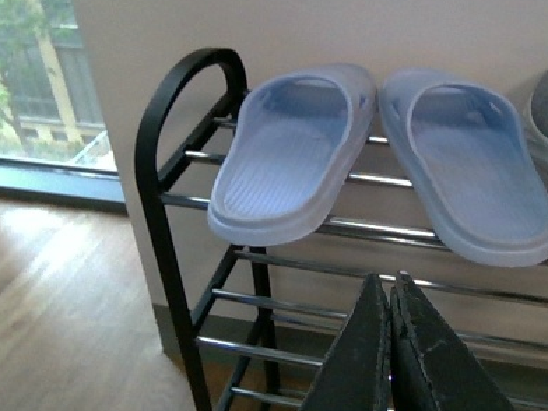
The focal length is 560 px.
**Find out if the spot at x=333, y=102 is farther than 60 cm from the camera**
No.

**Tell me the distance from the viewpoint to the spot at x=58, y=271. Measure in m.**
The spot at x=58, y=271 sits about 1.224 m away.

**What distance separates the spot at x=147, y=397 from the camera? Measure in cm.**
The depth is 94.5 cm.

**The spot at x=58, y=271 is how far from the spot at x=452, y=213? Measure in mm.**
approx 1049 mm

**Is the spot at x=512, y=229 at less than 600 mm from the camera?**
Yes.

